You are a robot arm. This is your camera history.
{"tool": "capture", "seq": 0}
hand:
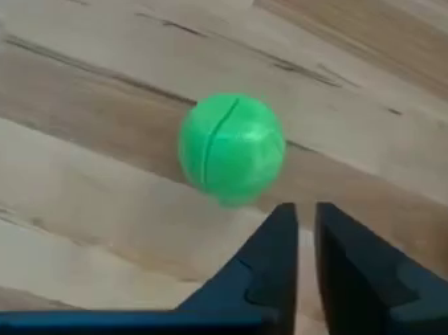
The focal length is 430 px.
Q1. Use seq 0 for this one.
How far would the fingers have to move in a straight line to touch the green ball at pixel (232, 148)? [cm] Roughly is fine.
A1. 8 cm.

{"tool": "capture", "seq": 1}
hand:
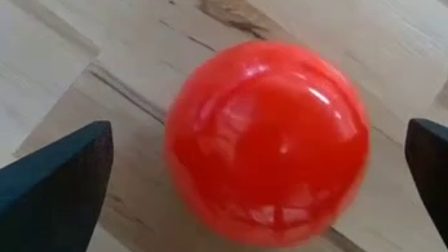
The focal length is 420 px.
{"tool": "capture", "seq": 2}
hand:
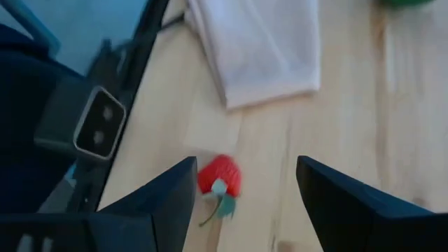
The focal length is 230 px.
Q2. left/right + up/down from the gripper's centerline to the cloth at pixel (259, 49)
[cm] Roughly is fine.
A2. 2 cm to the right and 5 cm up.

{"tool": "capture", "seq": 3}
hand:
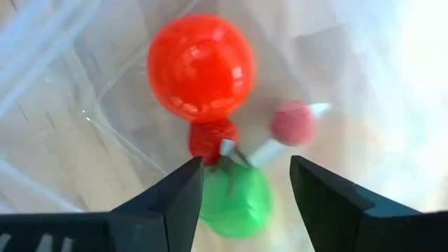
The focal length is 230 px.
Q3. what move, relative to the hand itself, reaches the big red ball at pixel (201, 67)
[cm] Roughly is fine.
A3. 2 cm to the left, 4 cm up and 1 cm forward.

